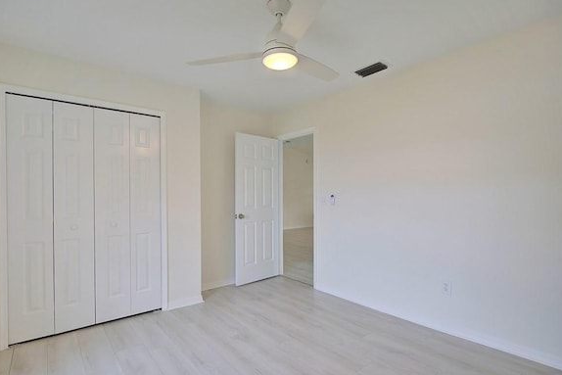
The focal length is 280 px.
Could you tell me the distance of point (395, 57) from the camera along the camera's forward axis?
2.54 metres

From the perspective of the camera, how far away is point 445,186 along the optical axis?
251cm

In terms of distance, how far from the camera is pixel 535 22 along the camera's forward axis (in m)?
2.07

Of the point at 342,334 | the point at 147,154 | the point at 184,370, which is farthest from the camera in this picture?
the point at 147,154

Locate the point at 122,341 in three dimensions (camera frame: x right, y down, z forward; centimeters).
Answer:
(-134, 130, 231)

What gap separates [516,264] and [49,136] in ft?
13.0

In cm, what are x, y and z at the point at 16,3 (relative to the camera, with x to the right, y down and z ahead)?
(-170, -118, 178)

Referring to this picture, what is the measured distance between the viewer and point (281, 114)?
13.8 feet

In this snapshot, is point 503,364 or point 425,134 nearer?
point 503,364

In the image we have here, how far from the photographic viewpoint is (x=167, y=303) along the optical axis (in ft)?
9.72

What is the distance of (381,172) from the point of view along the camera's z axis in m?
2.99

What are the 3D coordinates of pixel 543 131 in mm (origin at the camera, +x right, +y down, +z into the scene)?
(1895, -401, 2048)

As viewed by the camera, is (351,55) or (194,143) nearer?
(351,55)

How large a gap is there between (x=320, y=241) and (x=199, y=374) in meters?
2.11

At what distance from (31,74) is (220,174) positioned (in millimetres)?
2113

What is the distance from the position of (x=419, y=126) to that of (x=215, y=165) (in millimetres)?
2486

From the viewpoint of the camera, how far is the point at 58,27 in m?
2.03

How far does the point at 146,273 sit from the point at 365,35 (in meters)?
3.02

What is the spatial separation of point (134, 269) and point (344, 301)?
2324 millimetres

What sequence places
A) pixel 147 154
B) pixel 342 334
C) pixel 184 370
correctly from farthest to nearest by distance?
pixel 147 154 → pixel 342 334 → pixel 184 370

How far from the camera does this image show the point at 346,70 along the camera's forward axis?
9.26ft

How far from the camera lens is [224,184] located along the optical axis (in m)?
3.88

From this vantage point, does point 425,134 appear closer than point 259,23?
No
